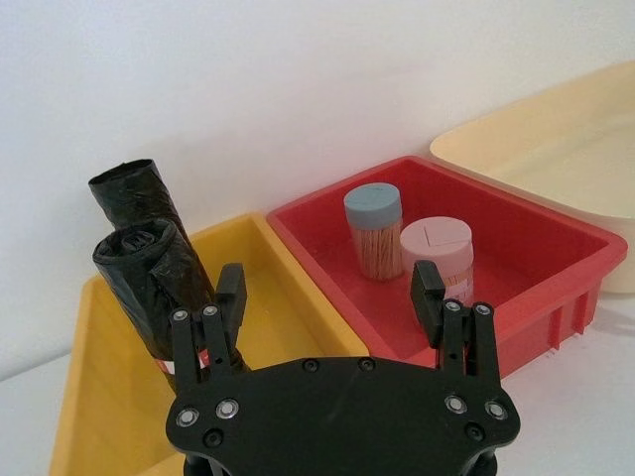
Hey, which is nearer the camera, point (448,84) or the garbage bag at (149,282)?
garbage bag at (149,282)
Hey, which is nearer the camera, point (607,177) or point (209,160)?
point (209,160)
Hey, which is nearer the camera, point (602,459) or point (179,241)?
point (179,241)
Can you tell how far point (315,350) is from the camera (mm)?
320
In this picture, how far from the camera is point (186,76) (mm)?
328
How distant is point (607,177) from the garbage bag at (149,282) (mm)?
525
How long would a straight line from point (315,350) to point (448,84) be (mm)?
330
